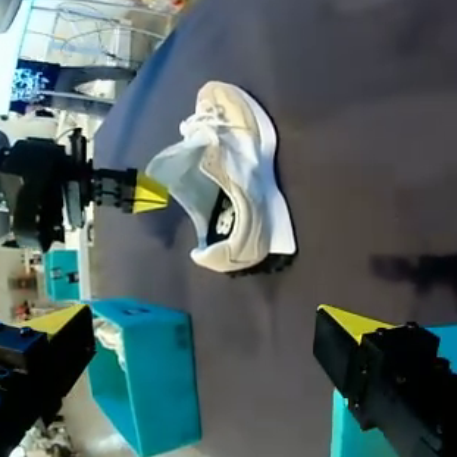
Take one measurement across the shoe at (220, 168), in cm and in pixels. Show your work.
Physical size ≈ 20.8 cm
Edges: (192, 115), (267, 257)
Size in pixels = sqrt((267 - 192)^2 + (257 - 115)^2) = 161 px
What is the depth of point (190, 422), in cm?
50.4
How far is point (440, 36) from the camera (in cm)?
21.6
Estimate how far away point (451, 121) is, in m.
0.218
